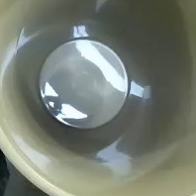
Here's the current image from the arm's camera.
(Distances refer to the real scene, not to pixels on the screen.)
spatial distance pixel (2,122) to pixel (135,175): 58 millimetres
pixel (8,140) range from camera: 89 millimetres
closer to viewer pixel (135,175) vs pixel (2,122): pixel (2,122)
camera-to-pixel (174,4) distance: 129 millimetres
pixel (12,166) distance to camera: 244 millimetres
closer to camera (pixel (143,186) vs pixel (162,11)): pixel (143,186)
